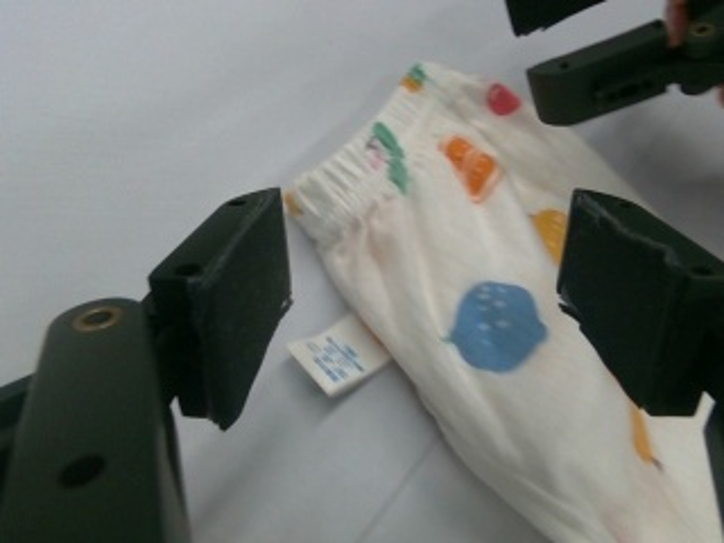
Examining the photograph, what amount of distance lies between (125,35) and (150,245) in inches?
3.69

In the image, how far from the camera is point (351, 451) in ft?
0.473

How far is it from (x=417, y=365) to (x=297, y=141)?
0.322ft

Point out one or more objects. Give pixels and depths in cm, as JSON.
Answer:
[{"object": "small white care label", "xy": [335, 360], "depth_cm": 15.4}]

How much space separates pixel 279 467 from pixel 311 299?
0.052 meters

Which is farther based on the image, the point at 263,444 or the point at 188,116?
the point at 188,116

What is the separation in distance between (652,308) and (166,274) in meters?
0.078

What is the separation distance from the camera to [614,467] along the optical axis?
0.142 metres

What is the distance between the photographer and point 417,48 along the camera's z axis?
0.230 m

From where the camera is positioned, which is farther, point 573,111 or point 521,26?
point 521,26

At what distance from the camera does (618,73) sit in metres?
0.146

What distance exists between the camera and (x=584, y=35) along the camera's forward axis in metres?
0.266

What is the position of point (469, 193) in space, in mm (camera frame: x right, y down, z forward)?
(36, -26, 164)

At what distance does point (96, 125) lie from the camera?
0.568ft

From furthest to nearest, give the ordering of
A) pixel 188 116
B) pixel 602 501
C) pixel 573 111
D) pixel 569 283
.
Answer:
1. pixel 188 116
2. pixel 573 111
3. pixel 602 501
4. pixel 569 283

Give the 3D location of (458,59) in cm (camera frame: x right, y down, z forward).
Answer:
(4.6, -10.2, 23.3)

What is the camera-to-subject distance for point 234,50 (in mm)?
203

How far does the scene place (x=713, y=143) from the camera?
0.819ft
